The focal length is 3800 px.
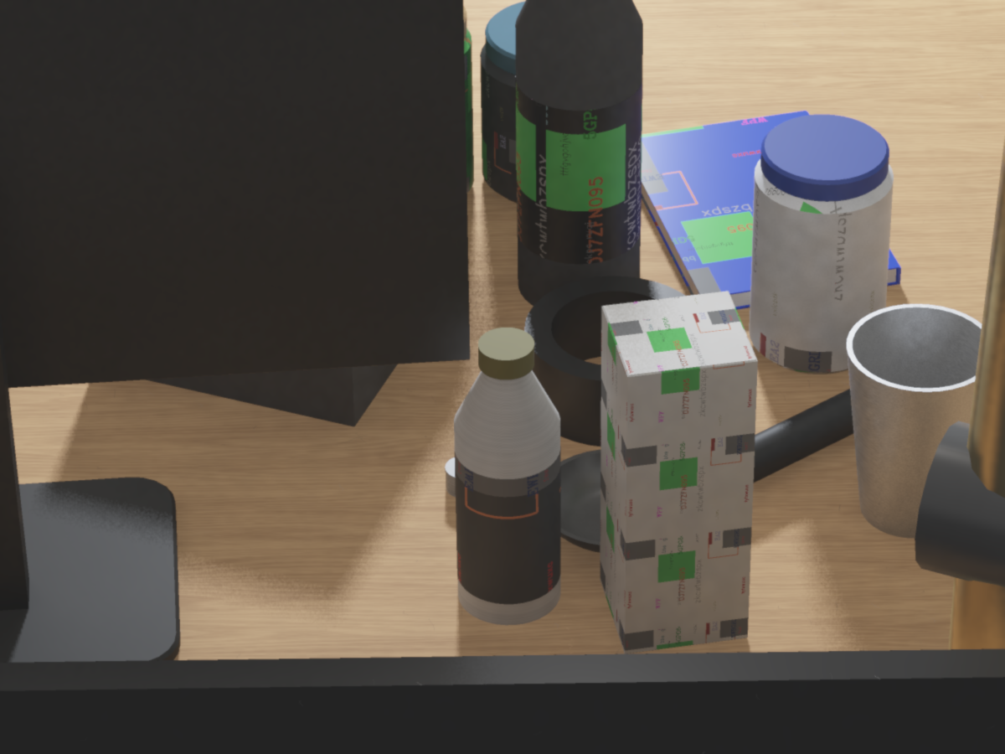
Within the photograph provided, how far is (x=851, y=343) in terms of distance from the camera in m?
2.12

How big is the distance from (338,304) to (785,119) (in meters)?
0.55

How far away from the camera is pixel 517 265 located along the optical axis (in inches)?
93.71

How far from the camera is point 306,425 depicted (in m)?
2.25

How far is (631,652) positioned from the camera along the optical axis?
6.813 feet

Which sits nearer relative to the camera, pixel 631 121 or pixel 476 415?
pixel 476 415

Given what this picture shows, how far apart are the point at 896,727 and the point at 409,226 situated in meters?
0.41

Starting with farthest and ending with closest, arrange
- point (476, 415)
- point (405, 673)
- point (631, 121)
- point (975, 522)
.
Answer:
point (631, 121), point (476, 415), point (975, 522), point (405, 673)

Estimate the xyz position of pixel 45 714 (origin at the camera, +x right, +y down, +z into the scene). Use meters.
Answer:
(-0.211, 0.155, 1.752)

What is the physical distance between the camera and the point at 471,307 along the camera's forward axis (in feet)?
7.69

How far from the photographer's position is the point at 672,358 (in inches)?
77.83

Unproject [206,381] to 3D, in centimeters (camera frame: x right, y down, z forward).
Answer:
(-17.7, 0.3, 226.8)

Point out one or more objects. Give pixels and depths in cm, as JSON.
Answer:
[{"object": "jar", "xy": [818, 239], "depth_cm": 221.9}, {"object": "bottle", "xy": [507, 487], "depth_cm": 204.1}]

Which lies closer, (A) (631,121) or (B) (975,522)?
(B) (975,522)

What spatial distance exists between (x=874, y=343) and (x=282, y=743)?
529 mm

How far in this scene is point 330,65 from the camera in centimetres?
194.1

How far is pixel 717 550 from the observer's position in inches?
80.55

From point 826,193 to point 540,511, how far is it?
28.5 centimetres
